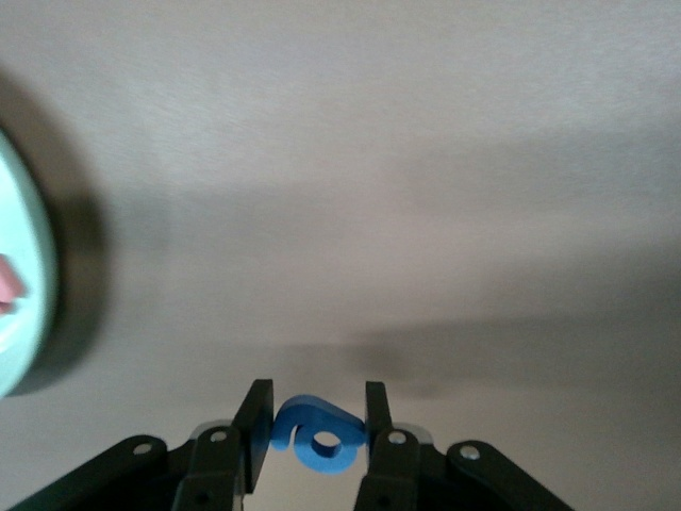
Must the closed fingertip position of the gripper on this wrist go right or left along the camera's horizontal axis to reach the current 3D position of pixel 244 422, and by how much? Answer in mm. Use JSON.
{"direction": "left", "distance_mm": 20}

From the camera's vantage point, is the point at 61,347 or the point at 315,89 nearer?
the point at 315,89

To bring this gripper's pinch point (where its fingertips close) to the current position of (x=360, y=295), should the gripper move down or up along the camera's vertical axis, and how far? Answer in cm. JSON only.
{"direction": "up", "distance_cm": 4.5}

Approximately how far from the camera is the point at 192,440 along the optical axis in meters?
0.122

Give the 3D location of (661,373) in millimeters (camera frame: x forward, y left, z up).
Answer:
(190, -147, -53)

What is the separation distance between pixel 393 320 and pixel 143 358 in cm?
13.8

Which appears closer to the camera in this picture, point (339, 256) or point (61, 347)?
point (339, 256)

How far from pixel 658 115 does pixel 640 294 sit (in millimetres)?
75

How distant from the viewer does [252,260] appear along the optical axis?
7.94 inches

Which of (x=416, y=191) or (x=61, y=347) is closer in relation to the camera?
(x=416, y=191)

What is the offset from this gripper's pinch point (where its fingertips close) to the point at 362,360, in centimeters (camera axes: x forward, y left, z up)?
(4.4, -2.0, 1.2)

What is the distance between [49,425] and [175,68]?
22.2 centimetres

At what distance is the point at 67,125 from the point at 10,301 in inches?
3.88

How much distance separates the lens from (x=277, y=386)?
8.63 inches

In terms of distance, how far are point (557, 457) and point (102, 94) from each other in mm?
284

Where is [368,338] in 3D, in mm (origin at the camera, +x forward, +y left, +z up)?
(205, -12, -39)

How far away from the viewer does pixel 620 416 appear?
0.650 ft

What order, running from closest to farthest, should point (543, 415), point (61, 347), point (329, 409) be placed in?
point (329, 409) < point (543, 415) < point (61, 347)

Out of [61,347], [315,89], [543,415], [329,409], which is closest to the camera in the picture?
[329,409]

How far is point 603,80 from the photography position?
0.531 ft

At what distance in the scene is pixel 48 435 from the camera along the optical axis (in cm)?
25.0

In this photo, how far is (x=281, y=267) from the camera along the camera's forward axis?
20.1 centimetres

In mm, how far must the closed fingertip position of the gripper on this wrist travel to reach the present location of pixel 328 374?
49

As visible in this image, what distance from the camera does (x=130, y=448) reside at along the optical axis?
0.107 meters

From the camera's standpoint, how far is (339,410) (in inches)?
5.96

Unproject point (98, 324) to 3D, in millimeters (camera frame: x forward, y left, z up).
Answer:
(223, 133, -35)

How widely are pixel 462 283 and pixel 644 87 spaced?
10.5cm
